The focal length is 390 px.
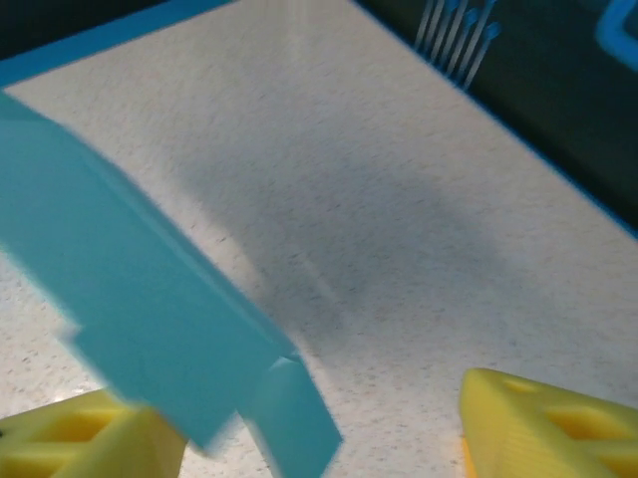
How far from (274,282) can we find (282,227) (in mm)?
69

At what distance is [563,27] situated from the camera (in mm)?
436

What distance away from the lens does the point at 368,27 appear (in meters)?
0.637

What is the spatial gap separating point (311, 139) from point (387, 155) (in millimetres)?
103

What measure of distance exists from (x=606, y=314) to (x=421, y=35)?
47.1 centimetres

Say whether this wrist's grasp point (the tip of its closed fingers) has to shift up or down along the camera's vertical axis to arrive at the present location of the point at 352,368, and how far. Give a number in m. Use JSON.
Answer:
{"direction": "down", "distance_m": 0.091}

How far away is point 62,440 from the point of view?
0.068m

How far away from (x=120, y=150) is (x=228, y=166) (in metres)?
0.147

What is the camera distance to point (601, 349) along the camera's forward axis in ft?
1.326

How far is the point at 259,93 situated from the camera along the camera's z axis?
1.841ft

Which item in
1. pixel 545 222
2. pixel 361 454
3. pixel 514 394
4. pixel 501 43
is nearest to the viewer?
pixel 514 394

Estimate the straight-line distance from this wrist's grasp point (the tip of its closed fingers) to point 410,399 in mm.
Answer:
319

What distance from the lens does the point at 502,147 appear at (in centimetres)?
52.5

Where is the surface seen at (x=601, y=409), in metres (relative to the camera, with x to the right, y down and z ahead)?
(0.050, 0.030, 0.069)

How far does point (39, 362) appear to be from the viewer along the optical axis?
0.382 meters

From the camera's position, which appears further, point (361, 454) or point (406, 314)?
point (406, 314)

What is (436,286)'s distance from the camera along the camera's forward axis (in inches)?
17.00

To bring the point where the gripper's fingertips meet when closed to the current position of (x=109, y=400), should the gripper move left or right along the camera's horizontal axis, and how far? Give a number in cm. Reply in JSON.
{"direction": "left", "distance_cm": 4.2}

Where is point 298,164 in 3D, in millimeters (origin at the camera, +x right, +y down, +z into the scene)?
(-28, -101, 503)

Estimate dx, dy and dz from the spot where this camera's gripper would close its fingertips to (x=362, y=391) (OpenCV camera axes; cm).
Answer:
(3.9, 11.1, 28.6)

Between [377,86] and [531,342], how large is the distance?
400 mm

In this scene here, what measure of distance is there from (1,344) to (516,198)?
0.598 m

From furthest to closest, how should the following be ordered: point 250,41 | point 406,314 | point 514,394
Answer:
point 250,41
point 406,314
point 514,394

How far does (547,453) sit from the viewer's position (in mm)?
59

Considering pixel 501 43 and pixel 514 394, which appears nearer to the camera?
pixel 514 394

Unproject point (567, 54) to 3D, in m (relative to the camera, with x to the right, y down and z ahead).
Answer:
(0.286, -0.219, 0.446)

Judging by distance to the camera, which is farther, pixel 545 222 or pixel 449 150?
pixel 449 150
